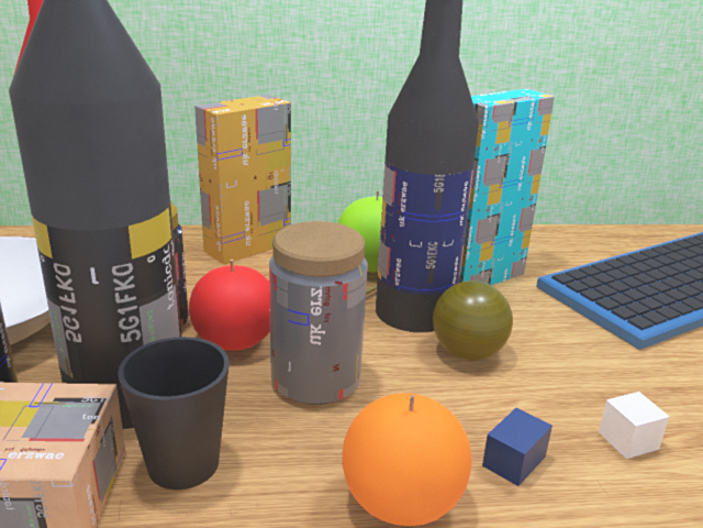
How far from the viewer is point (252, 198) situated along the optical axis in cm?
71.7

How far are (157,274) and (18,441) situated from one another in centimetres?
13.0

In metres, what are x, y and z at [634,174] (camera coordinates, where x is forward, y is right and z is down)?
(1.120, 0.464, -0.147)

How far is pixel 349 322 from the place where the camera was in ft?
1.617

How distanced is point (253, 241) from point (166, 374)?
0.300 m

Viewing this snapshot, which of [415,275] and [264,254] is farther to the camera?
[264,254]

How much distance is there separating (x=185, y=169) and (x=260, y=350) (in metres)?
0.538

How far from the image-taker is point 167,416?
40.1 centimetres

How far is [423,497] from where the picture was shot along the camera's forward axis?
0.384 m

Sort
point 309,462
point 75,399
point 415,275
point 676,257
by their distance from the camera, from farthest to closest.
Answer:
point 676,257
point 415,275
point 309,462
point 75,399

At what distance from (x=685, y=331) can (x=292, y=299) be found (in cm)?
38.6

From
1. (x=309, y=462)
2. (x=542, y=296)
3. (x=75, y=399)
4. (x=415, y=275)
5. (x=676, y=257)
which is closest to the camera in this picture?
(x=75, y=399)

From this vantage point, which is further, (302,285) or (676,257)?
(676,257)

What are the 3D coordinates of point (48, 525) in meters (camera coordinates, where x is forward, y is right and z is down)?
(0.381, -0.169, 0.145)

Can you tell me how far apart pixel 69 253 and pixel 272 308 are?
14.4 cm

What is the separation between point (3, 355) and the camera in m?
0.464

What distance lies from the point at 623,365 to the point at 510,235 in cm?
17.2

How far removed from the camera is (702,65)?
1.049 metres

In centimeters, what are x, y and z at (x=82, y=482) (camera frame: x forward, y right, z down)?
(38.4, -15.1, 12.3)

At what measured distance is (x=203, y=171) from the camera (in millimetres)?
700

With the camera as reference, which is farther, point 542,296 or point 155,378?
point 542,296

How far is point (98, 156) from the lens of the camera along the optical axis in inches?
15.74

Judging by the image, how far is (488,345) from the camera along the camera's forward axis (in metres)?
0.551
